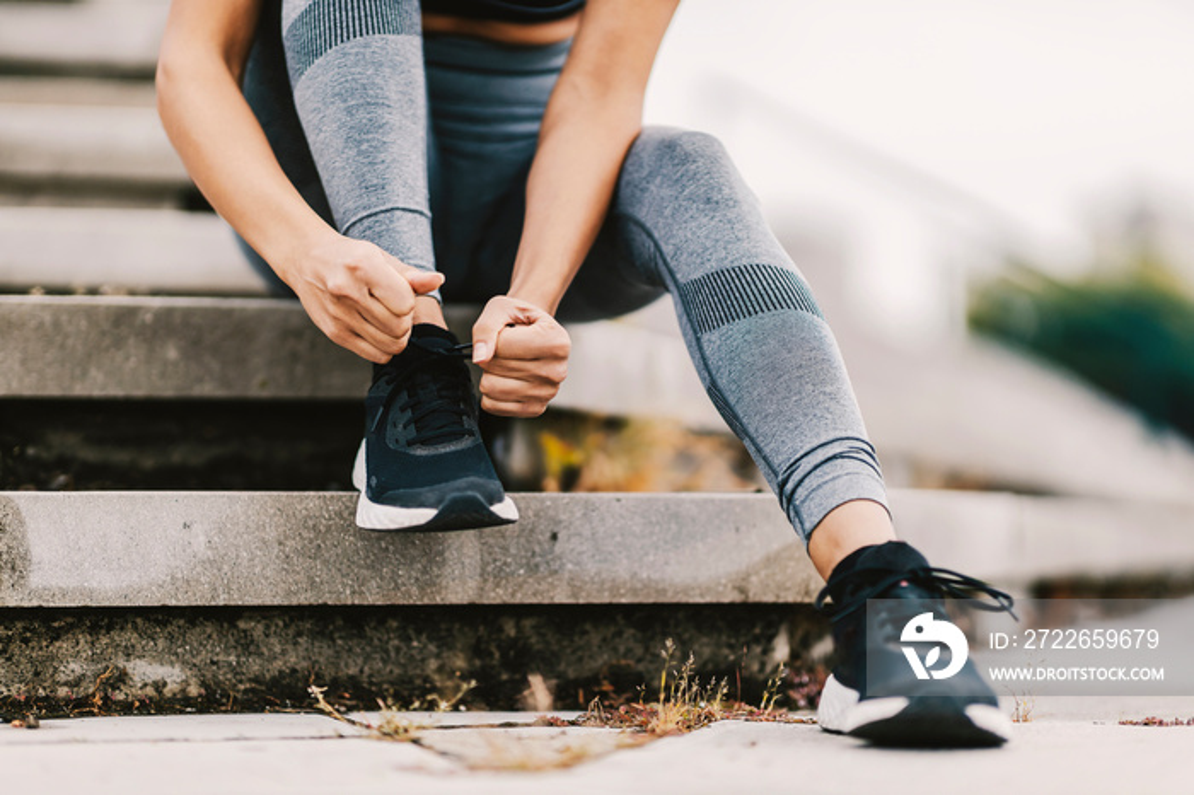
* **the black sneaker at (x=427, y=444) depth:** 952 mm
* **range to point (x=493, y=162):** 1182 mm
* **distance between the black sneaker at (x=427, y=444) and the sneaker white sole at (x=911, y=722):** 400 mm
